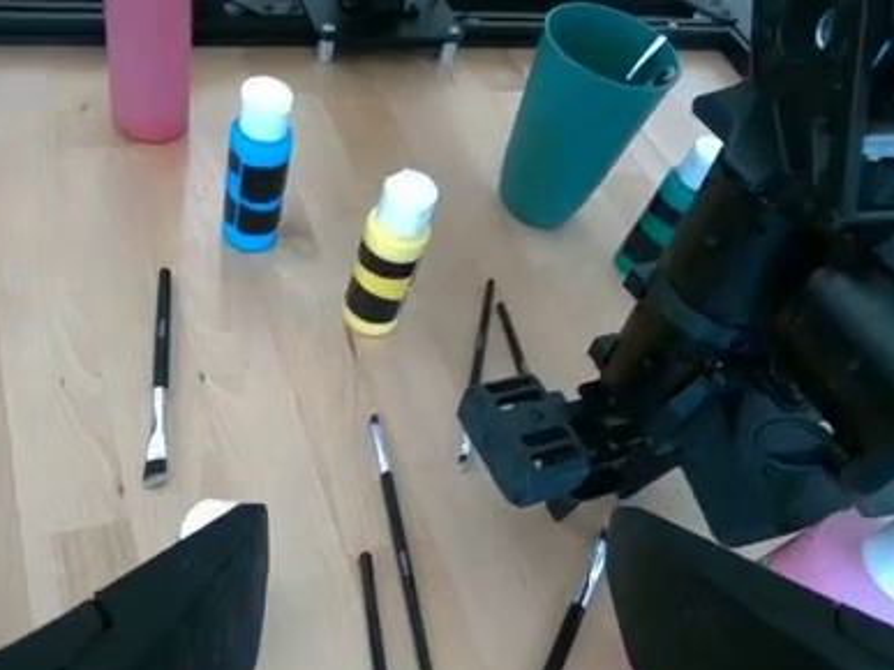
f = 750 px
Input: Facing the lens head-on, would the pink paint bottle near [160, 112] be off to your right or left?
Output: Right.
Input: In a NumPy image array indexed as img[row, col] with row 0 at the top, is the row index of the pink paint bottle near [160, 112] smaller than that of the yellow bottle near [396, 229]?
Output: Yes.
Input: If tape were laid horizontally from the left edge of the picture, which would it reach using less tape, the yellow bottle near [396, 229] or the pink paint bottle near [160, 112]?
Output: The pink paint bottle.
